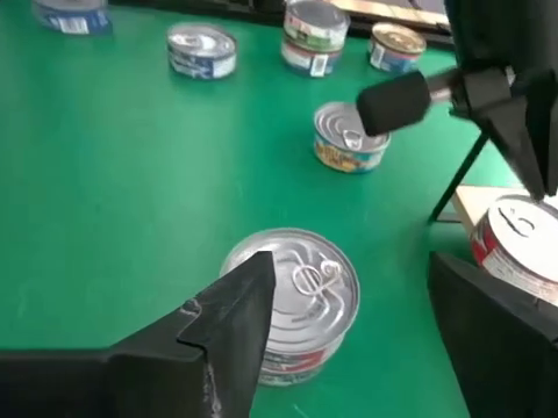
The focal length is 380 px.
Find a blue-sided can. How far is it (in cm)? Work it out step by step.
Pixel: (396, 42)
Edge pixels: (369, 42), (420, 56)
Apparent size = sqrt((420 - 369)^2 + (56 - 42)^2) = 53 px
Real size ≈ 7.9 cm
Distance = focal length * real size / apparent size = 380 * 7.9 / 53 = 56.6 cm
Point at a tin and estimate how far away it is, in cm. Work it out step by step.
Pixel: (350, 151)
Edge pixels: (315, 114), (376, 165)
Apparent size = sqrt((376 - 315)^2 + (165 - 114)^2) = 80 px
Real size ≈ 8.6 cm
Distance = focal length * real size / apparent size = 380 * 8.6 / 80 = 40.9 cm
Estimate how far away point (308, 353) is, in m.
0.209
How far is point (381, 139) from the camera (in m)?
0.410
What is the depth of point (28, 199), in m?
0.309
